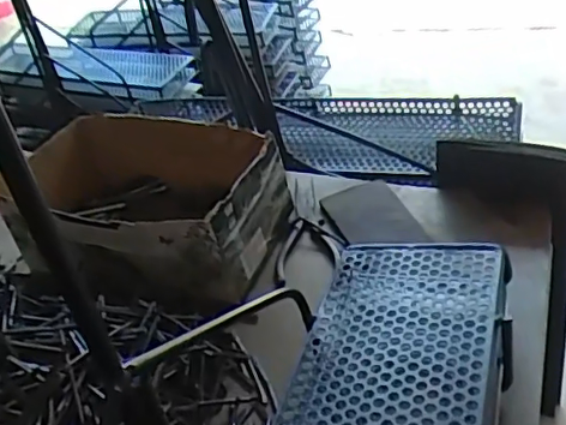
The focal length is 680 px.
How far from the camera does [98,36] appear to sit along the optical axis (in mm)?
2086

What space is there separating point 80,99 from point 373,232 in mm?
1178

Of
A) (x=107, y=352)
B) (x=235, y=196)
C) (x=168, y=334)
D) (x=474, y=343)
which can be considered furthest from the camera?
(x=235, y=196)

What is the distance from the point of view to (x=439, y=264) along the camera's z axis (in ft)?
1.90

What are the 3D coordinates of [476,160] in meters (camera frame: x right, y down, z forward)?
(0.216, -0.058, 0.752)

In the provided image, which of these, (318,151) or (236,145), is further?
(318,151)

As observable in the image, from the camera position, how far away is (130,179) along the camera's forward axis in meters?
0.88

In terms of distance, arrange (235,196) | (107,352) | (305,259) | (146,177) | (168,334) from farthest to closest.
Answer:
(146,177) → (305,259) → (235,196) → (168,334) → (107,352)

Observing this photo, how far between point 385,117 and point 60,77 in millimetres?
996

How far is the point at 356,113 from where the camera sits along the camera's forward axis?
3.393ft

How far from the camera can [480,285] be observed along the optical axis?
55.0 centimetres

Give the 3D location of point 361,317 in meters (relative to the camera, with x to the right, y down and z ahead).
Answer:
(0.064, 0.085, 0.547)

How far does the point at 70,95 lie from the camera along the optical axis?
1727mm

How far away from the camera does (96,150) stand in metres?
0.88

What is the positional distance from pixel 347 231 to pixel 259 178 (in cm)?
13.2

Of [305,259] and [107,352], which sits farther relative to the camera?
[305,259]

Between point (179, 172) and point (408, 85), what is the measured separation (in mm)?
1945

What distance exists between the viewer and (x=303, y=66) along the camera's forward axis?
218.2 cm

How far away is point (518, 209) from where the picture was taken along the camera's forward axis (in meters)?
0.76

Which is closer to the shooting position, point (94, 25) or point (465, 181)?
point (465, 181)

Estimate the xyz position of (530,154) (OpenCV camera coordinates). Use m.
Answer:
(0.267, -0.063, 0.726)

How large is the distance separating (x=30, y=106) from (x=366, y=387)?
1.59 metres

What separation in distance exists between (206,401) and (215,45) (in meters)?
0.38
